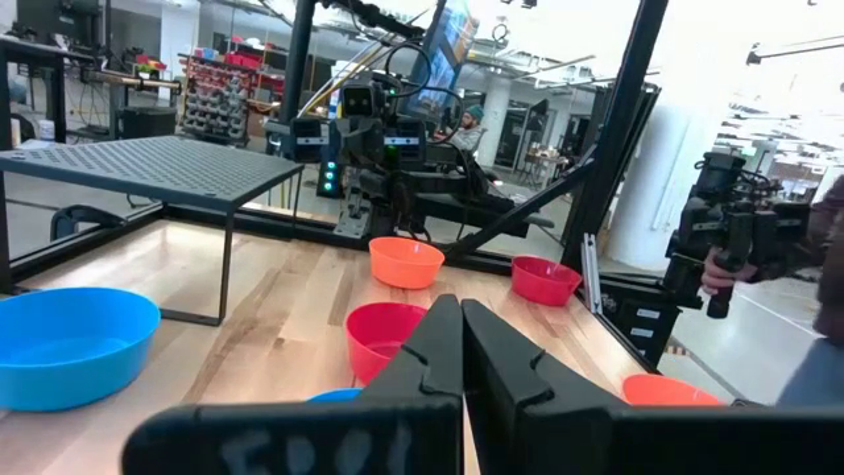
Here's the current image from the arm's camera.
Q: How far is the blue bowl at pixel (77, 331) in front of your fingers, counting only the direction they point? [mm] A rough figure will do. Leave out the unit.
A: 206
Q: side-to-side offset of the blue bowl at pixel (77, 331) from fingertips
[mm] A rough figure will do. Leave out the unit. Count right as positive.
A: -300
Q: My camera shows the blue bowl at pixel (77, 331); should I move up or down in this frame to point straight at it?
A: down
